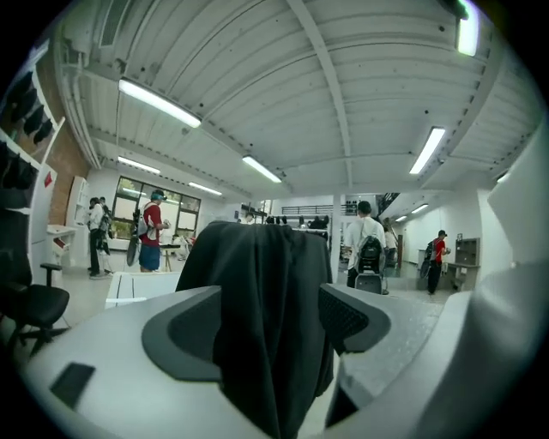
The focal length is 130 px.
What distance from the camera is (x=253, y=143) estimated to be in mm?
2366

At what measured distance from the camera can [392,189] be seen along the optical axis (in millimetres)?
2940

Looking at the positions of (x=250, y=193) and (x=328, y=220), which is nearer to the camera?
(x=328, y=220)

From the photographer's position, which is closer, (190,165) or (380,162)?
(380,162)

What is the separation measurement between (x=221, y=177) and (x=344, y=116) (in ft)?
12.587

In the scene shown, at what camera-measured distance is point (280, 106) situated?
148.6cm

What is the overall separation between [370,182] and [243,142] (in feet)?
11.662

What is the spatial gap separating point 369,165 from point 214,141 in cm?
347.1

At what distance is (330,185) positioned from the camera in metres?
3.827

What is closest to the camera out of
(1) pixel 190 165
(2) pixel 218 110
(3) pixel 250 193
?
(2) pixel 218 110

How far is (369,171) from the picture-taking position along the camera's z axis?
269.5 cm

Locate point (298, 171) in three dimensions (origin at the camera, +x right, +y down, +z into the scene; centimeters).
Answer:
(64.5, -130.9, 329.5)

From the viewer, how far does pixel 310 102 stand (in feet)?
4.445

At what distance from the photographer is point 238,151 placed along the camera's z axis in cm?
238.5

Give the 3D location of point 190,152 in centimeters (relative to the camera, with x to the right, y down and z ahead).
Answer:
(-206.4, -166.3, 262.8)

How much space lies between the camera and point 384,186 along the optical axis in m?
3.038

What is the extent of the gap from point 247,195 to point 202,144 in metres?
2.690

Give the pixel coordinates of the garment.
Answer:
[258, 284]
